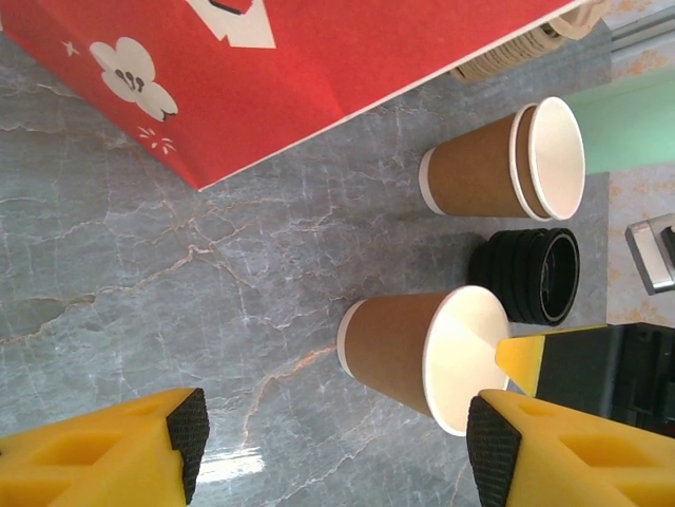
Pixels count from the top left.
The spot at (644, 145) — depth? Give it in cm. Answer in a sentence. The camera depth at the spot at (644, 145) is 45 cm.
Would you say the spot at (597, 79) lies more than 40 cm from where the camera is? Yes
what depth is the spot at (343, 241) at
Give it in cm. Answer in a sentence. The spot at (343, 241) appears at a camera distance of 30 cm.
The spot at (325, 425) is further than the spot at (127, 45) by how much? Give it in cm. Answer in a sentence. Measured from the camera, the spot at (325, 425) sits behind the spot at (127, 45) by 14 cm.
